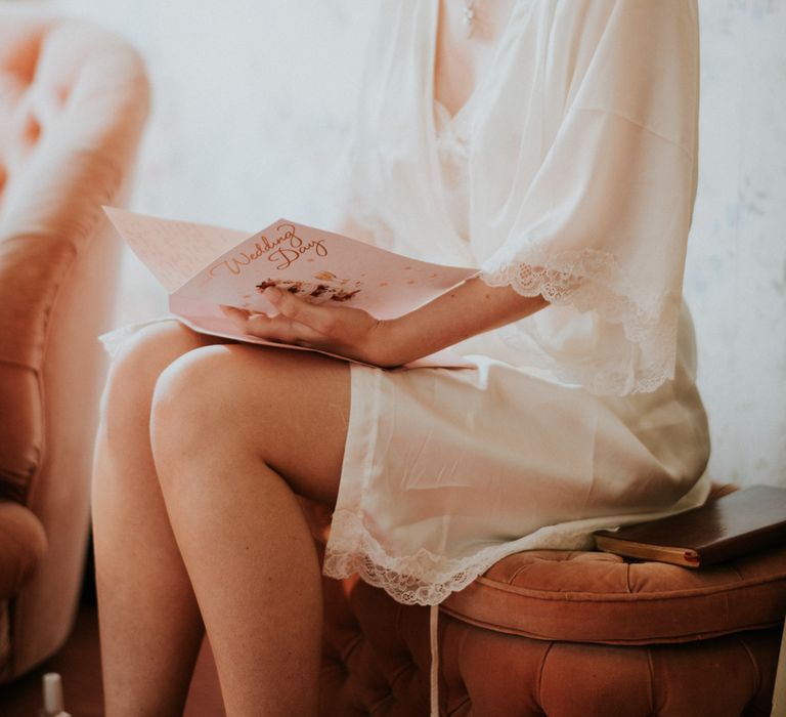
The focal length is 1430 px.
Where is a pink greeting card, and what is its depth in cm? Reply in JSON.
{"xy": [279, 265], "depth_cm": 117.0}
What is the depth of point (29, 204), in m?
1.61
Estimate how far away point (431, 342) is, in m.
1.26
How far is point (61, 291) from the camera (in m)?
1.61
